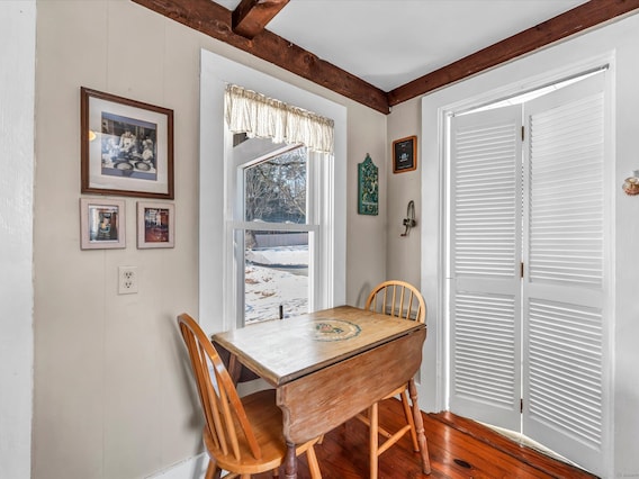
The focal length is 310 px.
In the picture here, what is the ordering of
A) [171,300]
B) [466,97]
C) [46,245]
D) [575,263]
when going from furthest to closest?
[466,97] > [575,263] > [171,300] > [46,245]

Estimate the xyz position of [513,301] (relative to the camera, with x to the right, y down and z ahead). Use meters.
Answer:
(1.24, 0.40, 1.98)

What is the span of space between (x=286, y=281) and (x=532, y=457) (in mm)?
1765

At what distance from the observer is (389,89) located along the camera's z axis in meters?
2.50

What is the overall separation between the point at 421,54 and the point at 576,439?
97.0 inches

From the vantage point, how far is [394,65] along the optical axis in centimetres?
217

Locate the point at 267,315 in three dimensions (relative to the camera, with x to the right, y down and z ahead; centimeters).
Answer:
(-34, 49, 195)

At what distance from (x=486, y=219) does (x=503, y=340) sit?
0.80 m

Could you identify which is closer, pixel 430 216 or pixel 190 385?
pixel 190 385

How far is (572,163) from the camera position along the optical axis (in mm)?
1731

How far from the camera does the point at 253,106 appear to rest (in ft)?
5.57

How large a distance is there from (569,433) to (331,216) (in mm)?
1873

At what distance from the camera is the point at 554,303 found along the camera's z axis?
5.95 feet

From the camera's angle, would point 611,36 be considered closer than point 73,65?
No

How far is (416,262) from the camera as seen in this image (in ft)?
7.70

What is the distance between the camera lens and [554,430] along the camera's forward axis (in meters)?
1.79

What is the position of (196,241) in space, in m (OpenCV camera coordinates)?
(-0.62, 0.01, 1.53)

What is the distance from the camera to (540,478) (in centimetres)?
161

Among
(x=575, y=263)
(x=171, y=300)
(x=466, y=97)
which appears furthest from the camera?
(x=466, y=97)

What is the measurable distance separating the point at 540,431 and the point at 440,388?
1.94 feet

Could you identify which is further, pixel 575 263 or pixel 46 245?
pixel 575 263

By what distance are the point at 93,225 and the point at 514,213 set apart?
2282mm

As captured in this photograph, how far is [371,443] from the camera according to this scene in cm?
147
